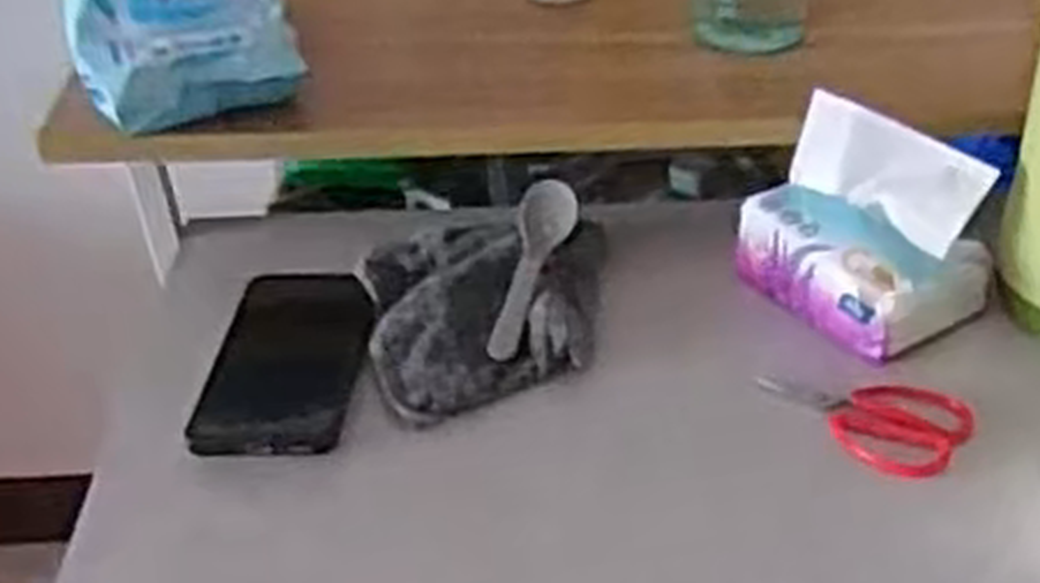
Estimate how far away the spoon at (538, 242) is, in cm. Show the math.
Edge pixels: (568, 185), (487, 356)
Physical size parallel to the image plane ≈ 10.8 cm
Apparent size = √((568 - 487)² + (356 - 185)²) = 189 px
Focal length ≈ 1390 px
Distance = focal length · physical size / apparent size = 1390 · 10.8 / 189 = 79.4 cm
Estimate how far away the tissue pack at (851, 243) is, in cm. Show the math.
Edge pixels: (749, 196), (982, 312)
Physical size parallel to the image plane ≈ 14.6 cm
Apparent size = √((982 - 749)² + (312 - 196)²) = 260 px
Distance = focal length · physical size / apparent size = 1390 · 14.6 / 260 = 78.1 cm
